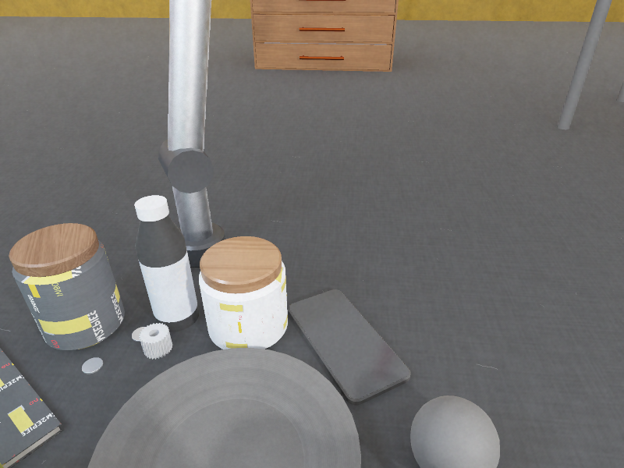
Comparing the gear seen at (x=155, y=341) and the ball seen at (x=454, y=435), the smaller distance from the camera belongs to the ball.
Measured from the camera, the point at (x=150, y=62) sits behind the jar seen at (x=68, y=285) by 1353mm.
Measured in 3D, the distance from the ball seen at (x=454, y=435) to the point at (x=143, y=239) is 324mm.
